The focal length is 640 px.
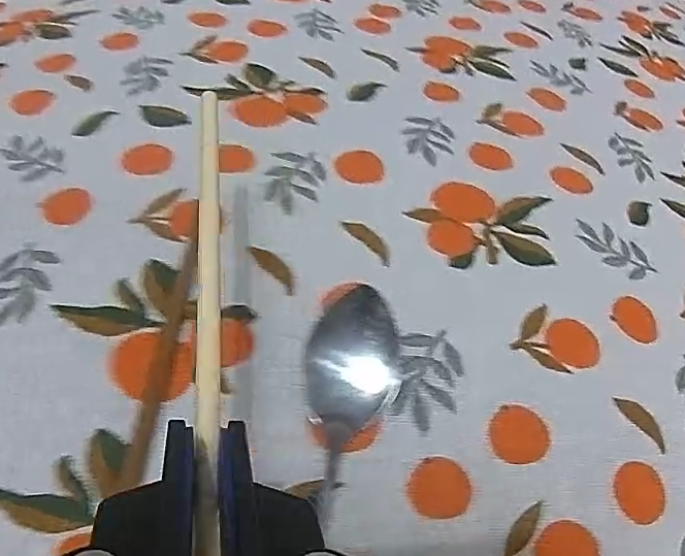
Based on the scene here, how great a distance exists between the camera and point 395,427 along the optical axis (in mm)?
182

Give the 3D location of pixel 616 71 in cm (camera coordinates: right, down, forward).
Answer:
(17.7, -12.6, 35.9)

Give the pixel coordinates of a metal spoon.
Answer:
[348,360]

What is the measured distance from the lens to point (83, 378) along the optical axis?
17.8 centimetres

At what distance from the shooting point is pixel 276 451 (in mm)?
172

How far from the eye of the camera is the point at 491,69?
1.092 feet

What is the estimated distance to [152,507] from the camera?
3.56 inches

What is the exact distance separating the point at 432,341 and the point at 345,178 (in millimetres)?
82

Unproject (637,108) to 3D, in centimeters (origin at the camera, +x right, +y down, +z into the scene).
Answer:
(17.4, -9.5, 33.1)

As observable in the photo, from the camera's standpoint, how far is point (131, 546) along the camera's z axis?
8.1cm

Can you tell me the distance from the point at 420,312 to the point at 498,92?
160 millimetres

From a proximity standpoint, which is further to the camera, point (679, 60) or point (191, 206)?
point (679, 60)

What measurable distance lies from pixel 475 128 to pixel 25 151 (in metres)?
0.204

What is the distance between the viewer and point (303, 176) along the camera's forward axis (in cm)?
25.2

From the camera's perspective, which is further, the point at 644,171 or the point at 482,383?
the point at 644,171

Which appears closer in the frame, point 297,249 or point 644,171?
point 297,249

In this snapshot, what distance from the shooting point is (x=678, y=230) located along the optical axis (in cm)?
26.3

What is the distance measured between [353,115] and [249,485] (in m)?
0.216
